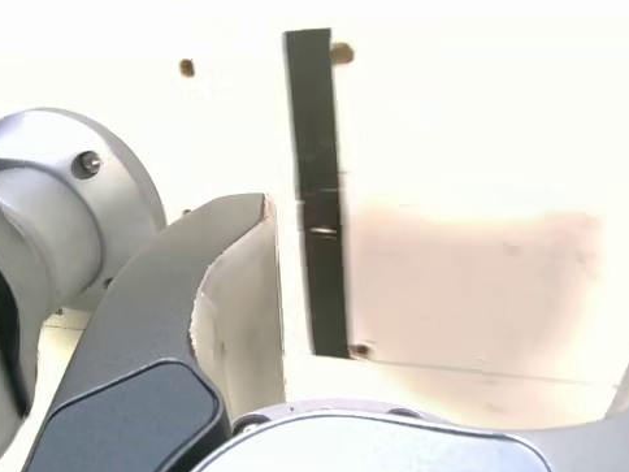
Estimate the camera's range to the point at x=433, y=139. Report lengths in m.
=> 0.197 m
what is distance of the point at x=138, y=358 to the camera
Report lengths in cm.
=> 7.2 cm
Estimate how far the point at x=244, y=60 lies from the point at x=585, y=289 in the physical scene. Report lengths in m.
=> 0.162 m
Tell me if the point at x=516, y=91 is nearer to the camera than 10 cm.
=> no
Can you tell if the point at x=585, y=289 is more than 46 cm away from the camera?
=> no
